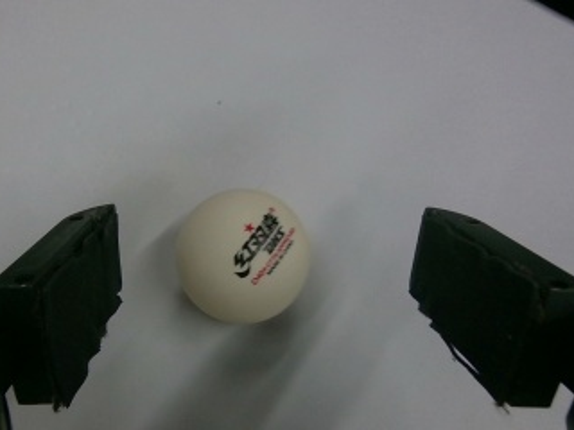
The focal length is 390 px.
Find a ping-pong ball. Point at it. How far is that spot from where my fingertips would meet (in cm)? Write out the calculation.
Where the fingertips would meet: pixel (264, 241), depth ≈ 11.4 cm
Ping-pong ball: pixel (243, 248), depth ≈ 9.9 cm
Ahead = object depth - fingertip depth = 9.9 - 11.4 = -1.5 cm
Right of the fingertips ≈ -0.7 cm
Down from the fingertips ≈ 0.1 cm
Total distance = √(ahead² + right² + down²) = √((-1.5)² + (-0.7)² + 0.1²) = 1.7 cm
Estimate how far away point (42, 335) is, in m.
0.065
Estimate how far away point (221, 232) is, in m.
0.102
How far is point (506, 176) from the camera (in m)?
0.168
